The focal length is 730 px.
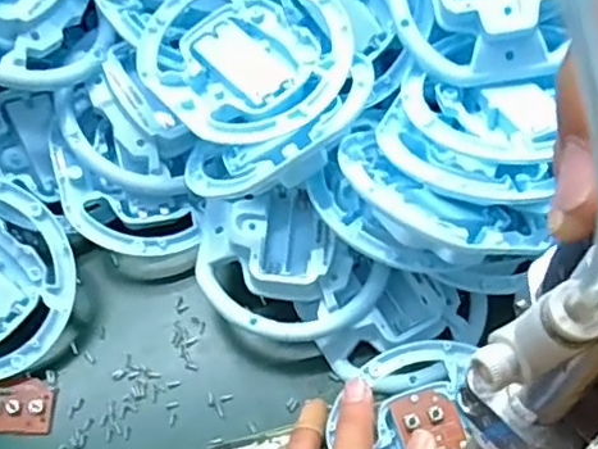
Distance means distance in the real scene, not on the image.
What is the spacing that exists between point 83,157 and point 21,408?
5.41 inches

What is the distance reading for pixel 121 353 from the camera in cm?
39.4

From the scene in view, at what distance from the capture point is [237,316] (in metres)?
0.371

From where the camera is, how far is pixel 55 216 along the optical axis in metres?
0.400

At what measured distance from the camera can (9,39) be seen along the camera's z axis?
1.280ft

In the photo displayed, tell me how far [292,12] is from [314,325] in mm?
174

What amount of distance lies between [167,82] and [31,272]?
0.123m

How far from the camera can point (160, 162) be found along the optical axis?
0.411m

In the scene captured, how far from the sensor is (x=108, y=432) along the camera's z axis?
37.5 centimetres

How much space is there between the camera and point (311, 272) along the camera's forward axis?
0.366 meters

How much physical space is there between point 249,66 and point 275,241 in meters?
0.090

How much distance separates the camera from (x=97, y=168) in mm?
411

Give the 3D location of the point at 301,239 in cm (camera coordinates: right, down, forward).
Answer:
(0.2, 0.9, 38.1)

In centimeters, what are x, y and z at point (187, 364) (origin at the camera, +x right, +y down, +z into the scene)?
(-6.0, 7.6, 38.9)

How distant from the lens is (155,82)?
1.265ft

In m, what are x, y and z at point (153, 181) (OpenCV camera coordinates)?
(-0.080, -0.021, 0.417)

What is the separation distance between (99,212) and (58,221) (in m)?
0.023

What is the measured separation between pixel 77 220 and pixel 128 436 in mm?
119
